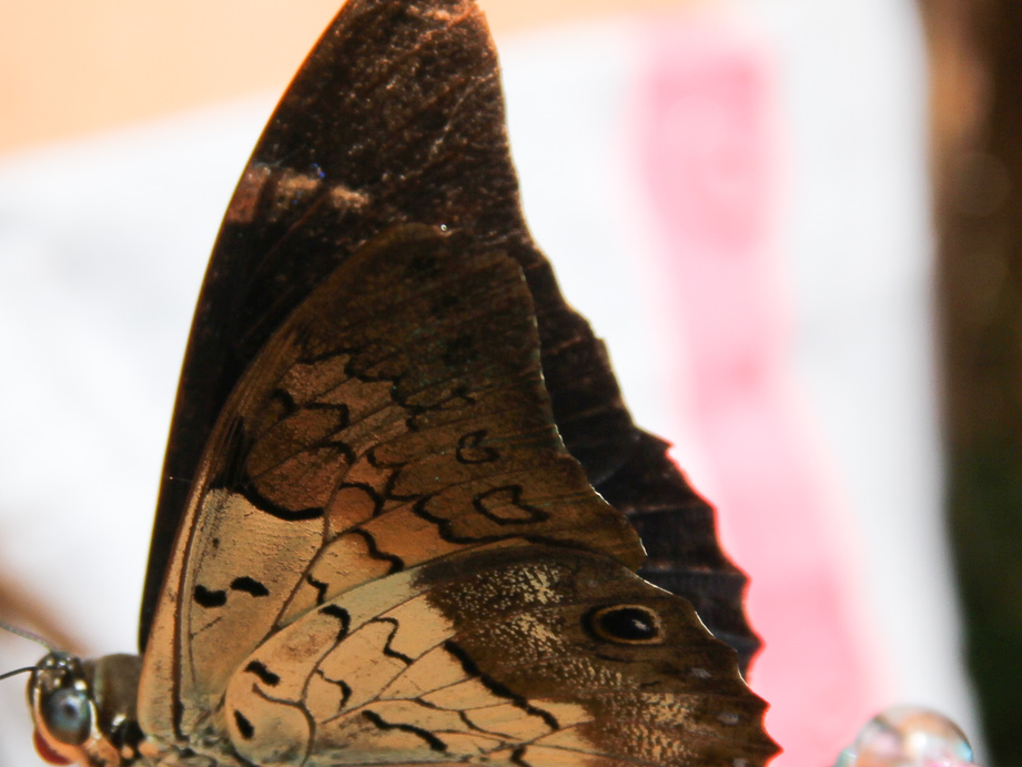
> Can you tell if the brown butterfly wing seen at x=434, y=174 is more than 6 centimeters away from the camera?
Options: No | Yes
Yes
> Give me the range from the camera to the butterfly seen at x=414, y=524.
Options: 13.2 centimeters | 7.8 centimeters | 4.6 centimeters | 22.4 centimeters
13.2 centimeters
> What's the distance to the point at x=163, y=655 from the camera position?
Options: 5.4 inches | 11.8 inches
5.4 inches
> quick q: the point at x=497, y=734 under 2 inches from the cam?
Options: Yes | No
No
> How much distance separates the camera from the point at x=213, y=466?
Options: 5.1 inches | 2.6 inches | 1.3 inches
5.1 inches
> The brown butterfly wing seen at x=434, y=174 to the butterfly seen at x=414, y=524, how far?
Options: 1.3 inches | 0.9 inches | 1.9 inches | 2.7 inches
0.9 inches
